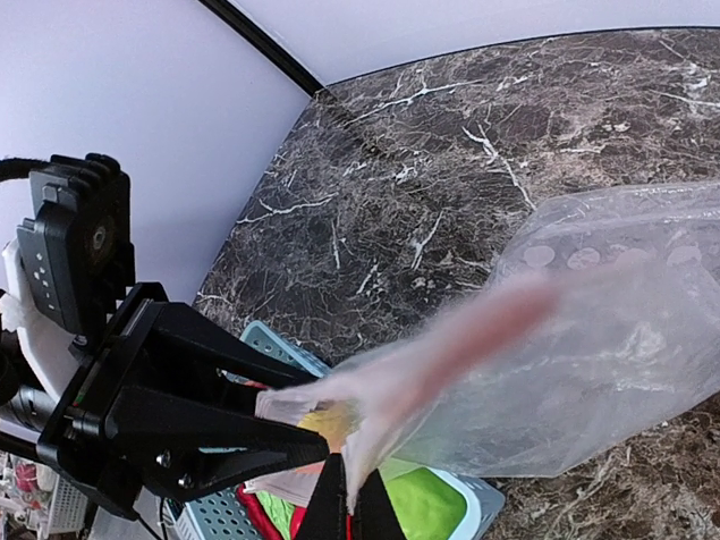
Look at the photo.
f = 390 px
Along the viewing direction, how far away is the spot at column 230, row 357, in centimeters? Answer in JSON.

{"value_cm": 14.6}

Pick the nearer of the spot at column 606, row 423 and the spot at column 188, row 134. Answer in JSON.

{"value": "spot at column 606, row 423"}

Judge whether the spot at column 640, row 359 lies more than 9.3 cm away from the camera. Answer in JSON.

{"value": true}

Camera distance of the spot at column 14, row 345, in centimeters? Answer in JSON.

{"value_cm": 13.6}

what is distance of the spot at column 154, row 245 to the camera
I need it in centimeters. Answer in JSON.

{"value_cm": 69.0}

